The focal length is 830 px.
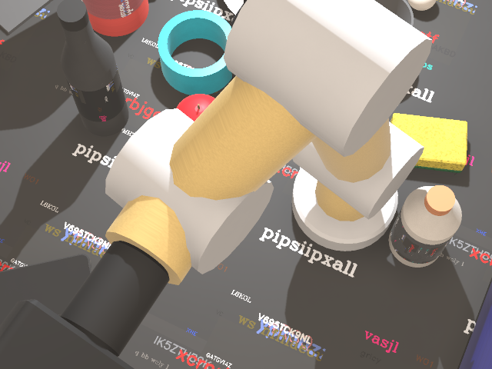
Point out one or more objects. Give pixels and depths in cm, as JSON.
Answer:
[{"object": "sponge", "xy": [437, 141], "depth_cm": 102.3}]

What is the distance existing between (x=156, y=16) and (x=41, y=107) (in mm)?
199

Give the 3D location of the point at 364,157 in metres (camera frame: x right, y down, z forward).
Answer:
(0.105, -0.024, 0.738)

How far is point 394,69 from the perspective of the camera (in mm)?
509

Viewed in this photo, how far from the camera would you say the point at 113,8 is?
105.4 centimetres

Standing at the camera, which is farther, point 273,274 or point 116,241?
point 273,274

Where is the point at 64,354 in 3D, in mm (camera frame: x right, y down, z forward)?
(-132, 124, 606)

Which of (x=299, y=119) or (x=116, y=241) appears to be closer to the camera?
(x=299, y=119)

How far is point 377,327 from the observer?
0.96 metres

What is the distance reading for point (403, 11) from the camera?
105.3 centimetres

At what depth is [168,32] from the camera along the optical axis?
1059mm

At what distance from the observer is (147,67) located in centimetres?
109.4

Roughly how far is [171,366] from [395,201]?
32.4 centimetres

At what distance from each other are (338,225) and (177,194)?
1.195 ft

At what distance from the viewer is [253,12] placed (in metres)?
0.53

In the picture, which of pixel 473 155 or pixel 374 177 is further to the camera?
pixel 473 155

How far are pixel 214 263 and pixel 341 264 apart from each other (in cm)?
32.5

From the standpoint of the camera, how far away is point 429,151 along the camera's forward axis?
1017 millimetres
